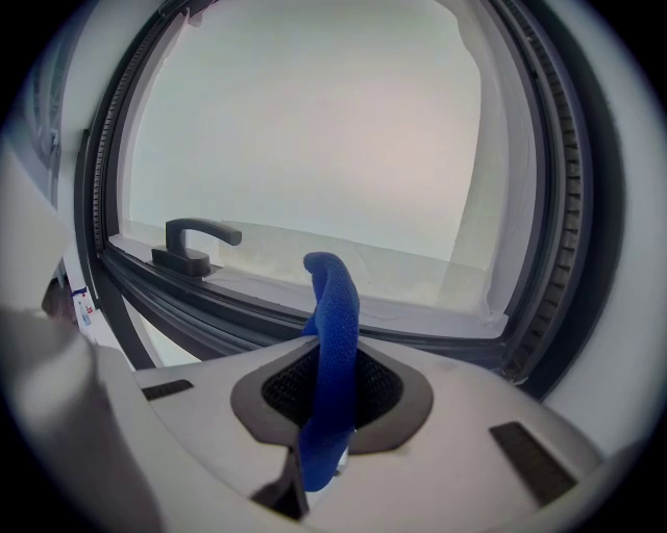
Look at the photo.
How far is the surface at (x=354, y=356) from where the picture was taken? (Unit: centimeters) Roughly is fine.
8
Find the distance between the surface at (x=354, y=356) and the surface at (x=368, y=153). (Unit: centimeters) Roughly is fine.
15
I need to know if the surface at (x=478, y=304) is closer than 30 centimetres to the camera. True or false?
true
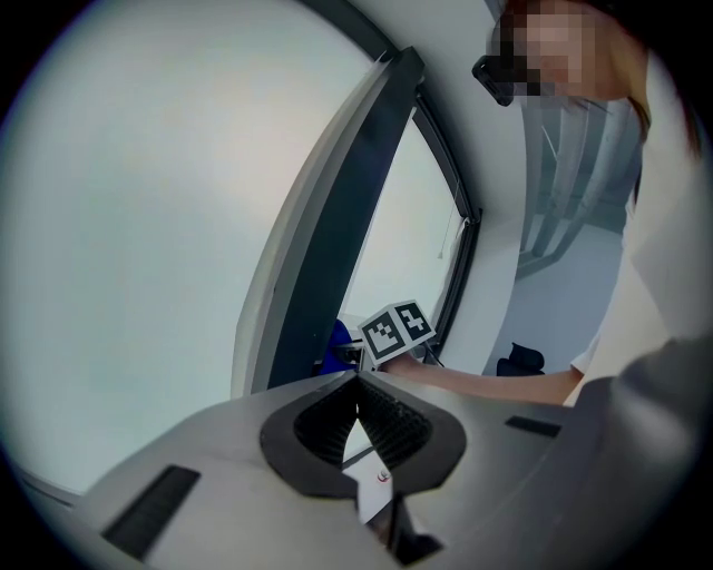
How far is the surface at (x=492, y=333) from where the picture was taken? (Unit: centimeters) Roughly is fine.
71
Find the distance between the surface at (x=235, y=290) and the surface at (x=331, y=148). (Unit: centimeters) Roughly is fine.
28
I need to know if the surface at (x=260, y=287) is closer than 50 centimetres to the camera. True or false?
true
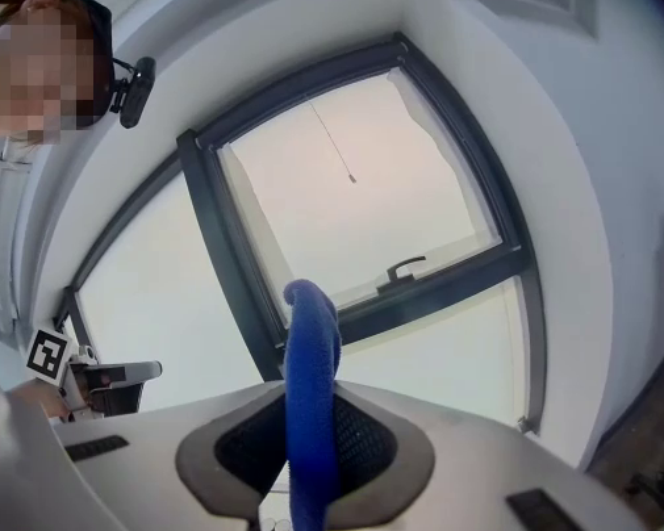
How far is the surface at (x=147, y=241) from where the picture was taken? (Unit: centimeters) Roughly is fine.
72
Find the distance between the surface at (x=147, y=241) and the surface at (x=406, y=387). (Unit: centimeters) Roughly is fine.
127
I need to know if the surface at (x=213, y=231) is closer than 30 centimetres to the camera. True or false?
false
